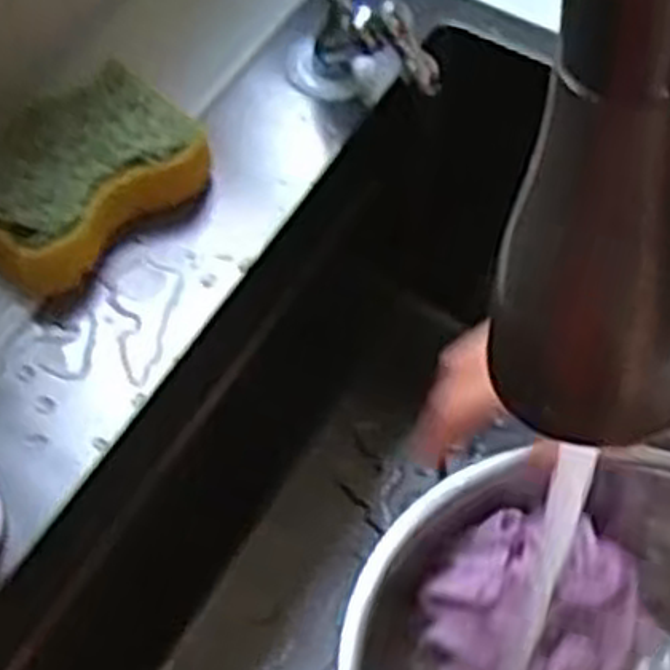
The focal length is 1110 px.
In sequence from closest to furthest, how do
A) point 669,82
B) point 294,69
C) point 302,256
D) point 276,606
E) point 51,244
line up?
point 669,82
point 51,244
point 294,69
point 276,606
point 302,256

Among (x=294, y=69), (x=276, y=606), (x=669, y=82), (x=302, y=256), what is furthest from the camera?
(x=302, y=256)

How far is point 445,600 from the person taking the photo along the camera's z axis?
1.842 feet

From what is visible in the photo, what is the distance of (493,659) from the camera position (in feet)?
1.80

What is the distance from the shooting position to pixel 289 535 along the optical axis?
63.9 centimetres

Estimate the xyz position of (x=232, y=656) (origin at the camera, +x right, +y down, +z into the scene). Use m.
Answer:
(-0.057, 0.177, 0.600)

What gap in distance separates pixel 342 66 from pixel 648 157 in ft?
1.17

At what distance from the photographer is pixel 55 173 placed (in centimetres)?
47.4

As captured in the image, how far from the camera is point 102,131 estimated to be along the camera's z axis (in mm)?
488

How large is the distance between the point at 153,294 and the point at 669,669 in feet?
1.15

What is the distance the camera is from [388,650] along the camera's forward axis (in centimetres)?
57.5

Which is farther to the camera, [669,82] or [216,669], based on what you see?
[216,669]

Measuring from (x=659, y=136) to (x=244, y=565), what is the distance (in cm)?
46.9

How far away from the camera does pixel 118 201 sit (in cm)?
47.6

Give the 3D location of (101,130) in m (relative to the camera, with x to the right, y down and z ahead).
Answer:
(-0.101, -0.088, 0.488)

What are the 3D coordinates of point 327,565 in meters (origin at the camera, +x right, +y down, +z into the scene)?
(-0.004, 0.133, 0.634)

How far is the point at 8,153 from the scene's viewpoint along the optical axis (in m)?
0.48

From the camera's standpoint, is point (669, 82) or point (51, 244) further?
point (51, 244)

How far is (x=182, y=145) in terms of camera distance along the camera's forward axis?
487 millimetres

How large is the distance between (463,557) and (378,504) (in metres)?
0.11

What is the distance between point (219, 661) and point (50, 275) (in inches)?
9.99

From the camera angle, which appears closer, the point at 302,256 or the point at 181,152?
the point at 181,152

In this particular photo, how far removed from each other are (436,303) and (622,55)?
0.53m
